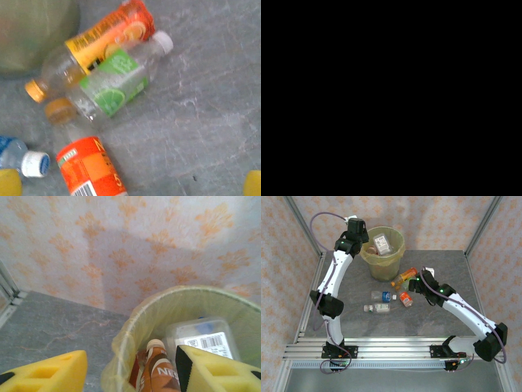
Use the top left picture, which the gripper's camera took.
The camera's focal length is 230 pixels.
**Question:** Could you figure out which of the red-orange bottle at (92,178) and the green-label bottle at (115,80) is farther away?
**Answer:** The green-label bottle

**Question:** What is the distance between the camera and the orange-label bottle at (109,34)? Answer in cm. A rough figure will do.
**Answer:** ~31 centimeters

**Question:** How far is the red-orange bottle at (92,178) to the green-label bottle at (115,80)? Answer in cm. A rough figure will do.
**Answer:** ~12 centimeters

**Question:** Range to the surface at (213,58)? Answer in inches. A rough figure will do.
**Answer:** ~13 inches

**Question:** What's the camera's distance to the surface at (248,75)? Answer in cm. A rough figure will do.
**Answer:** ~32 centimeters

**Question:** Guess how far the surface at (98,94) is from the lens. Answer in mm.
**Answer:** ~279 millimeters

